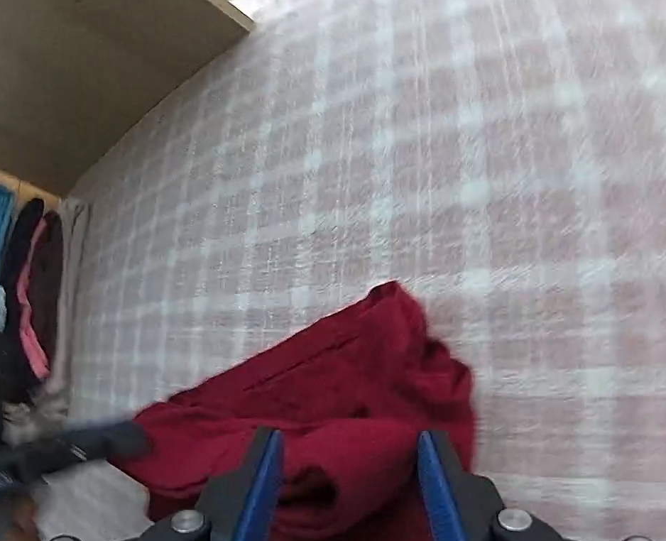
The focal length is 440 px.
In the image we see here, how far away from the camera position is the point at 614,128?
0.530ft

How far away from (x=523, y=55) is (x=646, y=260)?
12.7cm

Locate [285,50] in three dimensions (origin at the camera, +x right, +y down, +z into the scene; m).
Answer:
(-0.041, -0.191, 0.344)

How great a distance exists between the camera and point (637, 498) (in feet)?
0.393

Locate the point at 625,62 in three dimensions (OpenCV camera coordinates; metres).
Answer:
(0.140, -0.108, 0.161)

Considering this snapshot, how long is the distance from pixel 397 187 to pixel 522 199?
71mm

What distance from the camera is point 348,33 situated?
29.7 centimetres

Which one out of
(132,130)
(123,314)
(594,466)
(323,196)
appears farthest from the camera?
(132,130)

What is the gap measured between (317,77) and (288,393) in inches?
8.80

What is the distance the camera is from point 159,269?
38.7 centimetres

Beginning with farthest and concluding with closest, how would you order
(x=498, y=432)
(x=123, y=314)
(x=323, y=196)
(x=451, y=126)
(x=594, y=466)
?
(x=123, y=314), (x=323, y=196), (x=451, y=126), (x=498, y=432), (x=594, y=466)

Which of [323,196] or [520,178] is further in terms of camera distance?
[323,196]

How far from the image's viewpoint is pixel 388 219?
0.231m

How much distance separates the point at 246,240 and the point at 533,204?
0.644 ft

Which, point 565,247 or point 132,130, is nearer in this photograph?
point 565,247

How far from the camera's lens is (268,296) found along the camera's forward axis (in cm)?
27.7

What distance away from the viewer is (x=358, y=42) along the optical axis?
0.287m

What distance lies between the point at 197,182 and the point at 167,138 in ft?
0.387

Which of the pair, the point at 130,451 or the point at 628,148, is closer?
the point at 628,148

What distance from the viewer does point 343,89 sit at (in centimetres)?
28.2

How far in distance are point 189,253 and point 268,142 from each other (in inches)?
4.49

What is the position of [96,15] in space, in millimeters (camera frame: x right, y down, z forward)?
(-221, -247, 316)

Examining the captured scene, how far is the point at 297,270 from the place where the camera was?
26.6 centimetres
